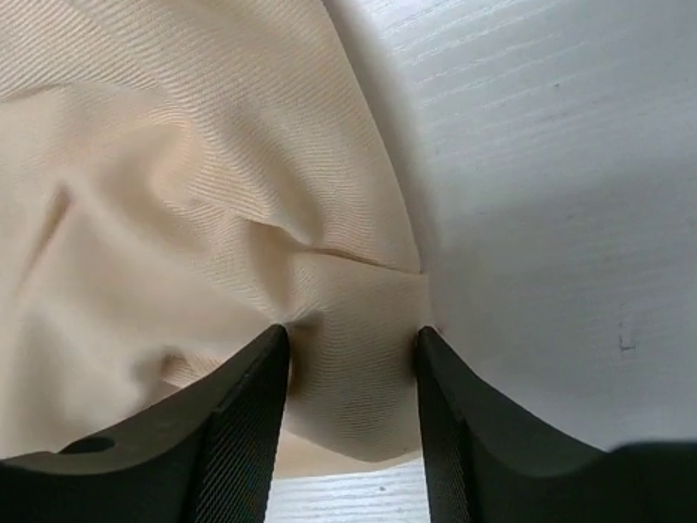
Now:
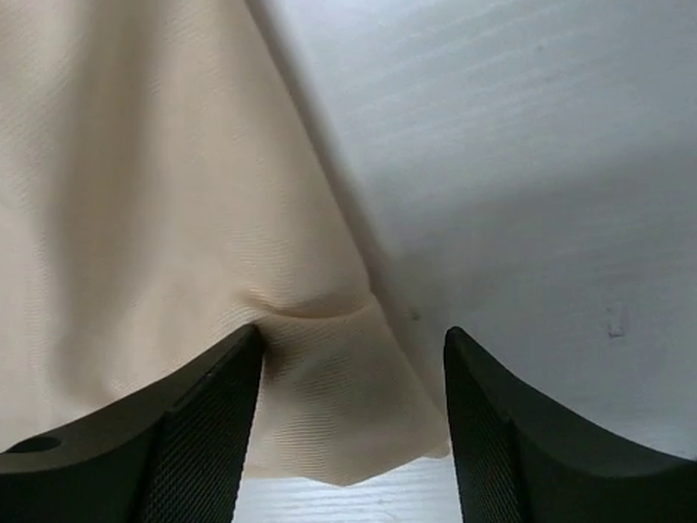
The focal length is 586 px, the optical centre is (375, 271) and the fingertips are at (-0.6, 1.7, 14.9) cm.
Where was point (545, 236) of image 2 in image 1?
[562, 252]
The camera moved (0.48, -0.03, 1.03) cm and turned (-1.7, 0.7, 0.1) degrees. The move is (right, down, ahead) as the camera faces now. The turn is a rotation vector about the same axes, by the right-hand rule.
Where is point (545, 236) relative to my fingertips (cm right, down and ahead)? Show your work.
Same point in image 1: (562, 252)
Lens distortion: small
With the camera's turn undone = (562, 252) rotated by (1.7, -0.7, -0.1) degrees = (554, 234)
Disparity in x = 554 − 545 = 9 px, too small to triangulate
Depth ≈ 13.0 cm
Right of the camera = (x − centre x) × depth ÷ focal length = (545 − 375) × 13.0 ÷ 586 = 3.8 cm
Down from the camera = (y − centre y) × depth ÷ focal length = (236 − 271) × 13.0 ÷ 586 = -0.8 cm
From the fingertips = (right, down, depth) − fingertips = (3.8, -0.8, 13.0) − (-0.6, 1.7, 14.9) = (4.4, -2.5, -1.9) cm
Between the fingers? no
